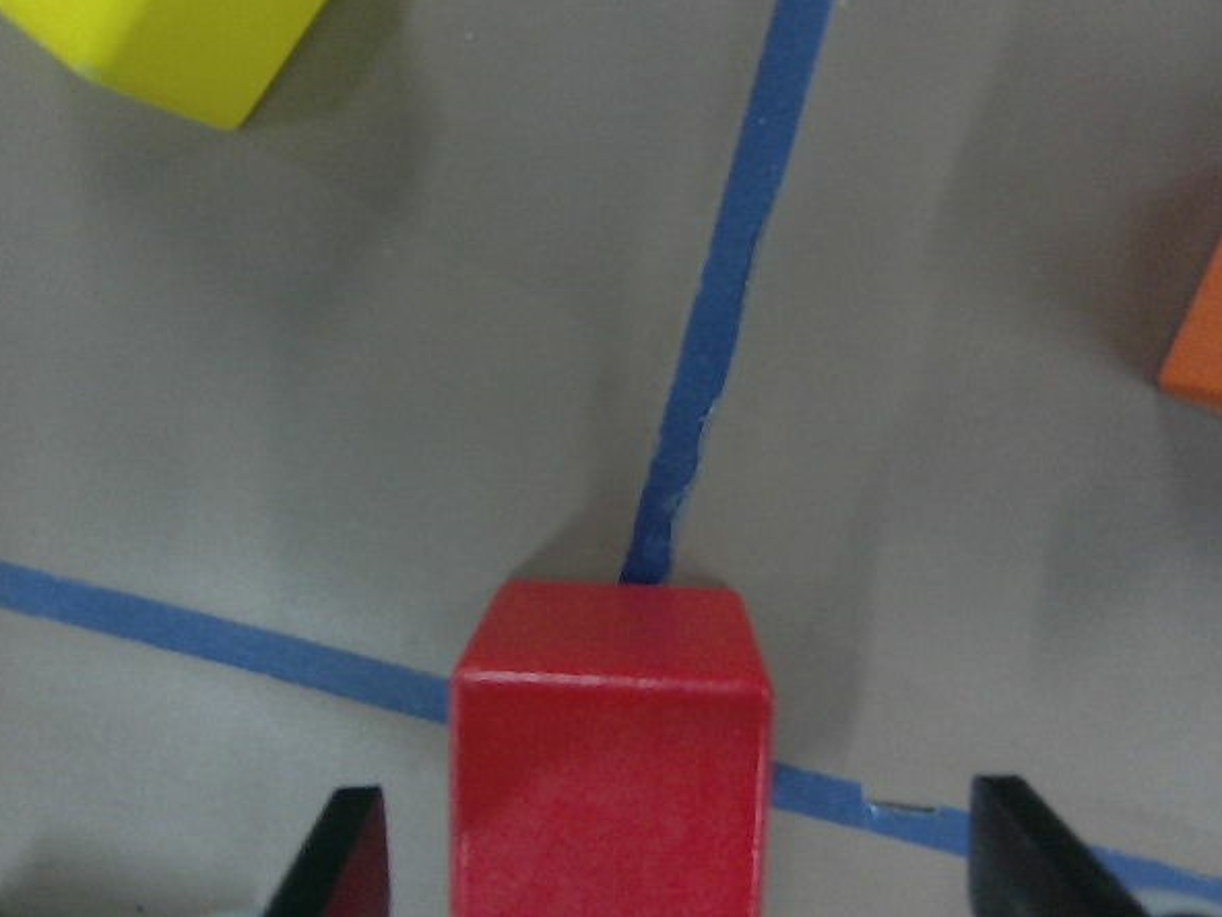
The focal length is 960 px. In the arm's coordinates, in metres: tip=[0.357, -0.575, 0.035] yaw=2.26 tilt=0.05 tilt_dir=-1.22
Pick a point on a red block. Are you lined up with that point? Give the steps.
Red block: pixel (614, 777)
Spot straight below the gripper: (671, 802)
Gap right in the image ≈ -0.009 m
Gap up in the image ≈ 0.010 m
Image right, in the arm's axes = (cos(yaw), sin(yaw)) = (cos(2.26), sin(2.26)) = (-0.636, 0.772)
Image up, in the arm's axes = (-sin(yaw), cos(yaw)) = (-0.772, -0.636)
Move = gap right × image right + gap up × image up = -0.009 × (-0.636, 0.772) + 0.010 × (-0.772, -0.636) = (-0.002, -0.013) m
Goal = tip + move = (0.357, -0.575) + (-0.002, -0.013) = (0.355, -0.588) m
Distance to move = √((-0.002)² + (-0.013)²) = 0.013 m
Lined up (within 0.02 m)? 0.013 < 0.02, so yes
